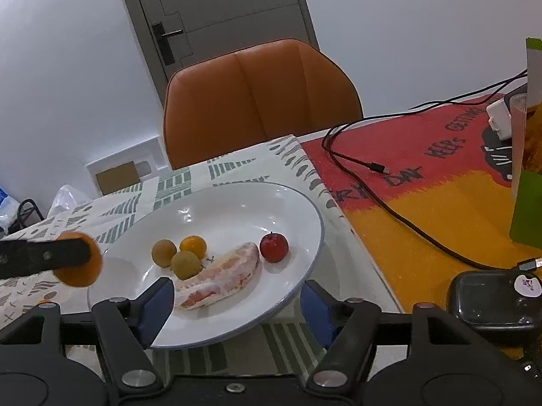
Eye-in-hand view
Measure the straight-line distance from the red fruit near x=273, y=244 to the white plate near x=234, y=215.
0.078 meters

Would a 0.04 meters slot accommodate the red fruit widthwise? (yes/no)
yes

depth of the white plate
0.326 meters

